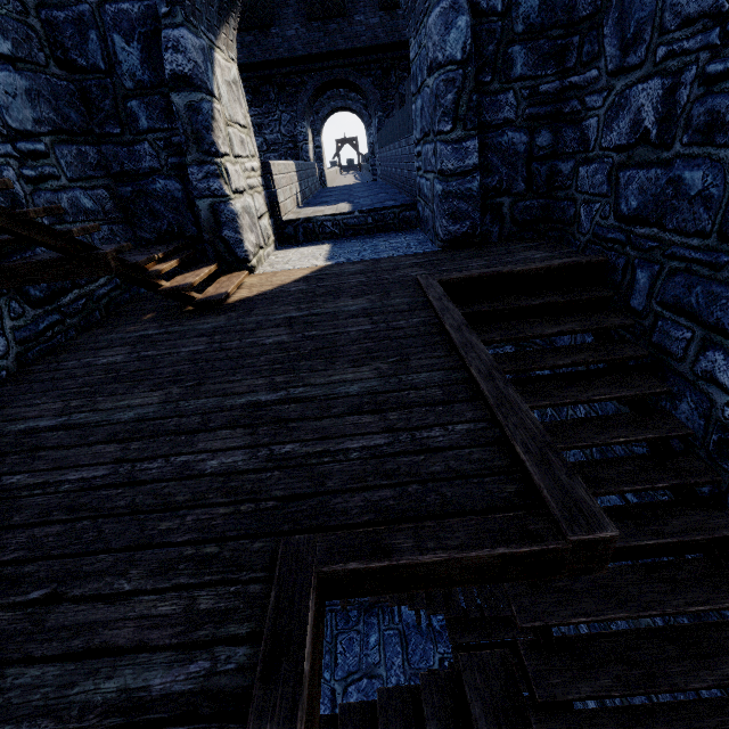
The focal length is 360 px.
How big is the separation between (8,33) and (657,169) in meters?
6.41

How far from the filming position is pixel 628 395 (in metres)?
3.22

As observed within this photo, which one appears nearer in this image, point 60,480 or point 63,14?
point 60,480

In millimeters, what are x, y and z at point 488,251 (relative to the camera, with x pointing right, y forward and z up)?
(1671, 4930, 1533)

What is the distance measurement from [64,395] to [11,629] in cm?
194

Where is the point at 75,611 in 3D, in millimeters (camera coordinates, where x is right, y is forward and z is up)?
(-1034, 1306, -883)

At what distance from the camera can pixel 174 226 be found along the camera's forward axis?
204 inches

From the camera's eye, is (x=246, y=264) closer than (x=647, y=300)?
No

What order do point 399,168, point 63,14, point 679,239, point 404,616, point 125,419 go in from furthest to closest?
point 404,616 → point 399,168 → point 63,14 → point 679,239 → point 125,419

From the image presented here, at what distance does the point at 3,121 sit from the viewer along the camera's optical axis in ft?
11.4

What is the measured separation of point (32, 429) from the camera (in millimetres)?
2395

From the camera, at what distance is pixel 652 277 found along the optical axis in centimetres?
354

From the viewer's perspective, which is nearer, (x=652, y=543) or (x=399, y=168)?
(x=652, y=543)

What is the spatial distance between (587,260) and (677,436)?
1.98 meters

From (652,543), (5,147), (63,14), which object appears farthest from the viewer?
(63,14)

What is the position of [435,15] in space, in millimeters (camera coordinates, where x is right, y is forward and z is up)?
(812, 4156, 3981)

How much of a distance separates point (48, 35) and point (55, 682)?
600 cm

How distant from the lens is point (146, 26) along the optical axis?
415 centimetres

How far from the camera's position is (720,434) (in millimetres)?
3021

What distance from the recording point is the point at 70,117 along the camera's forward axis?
427 centimetres

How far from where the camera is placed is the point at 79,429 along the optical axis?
2.33m

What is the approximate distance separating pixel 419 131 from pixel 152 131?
3.87m

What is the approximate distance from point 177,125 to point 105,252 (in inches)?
102
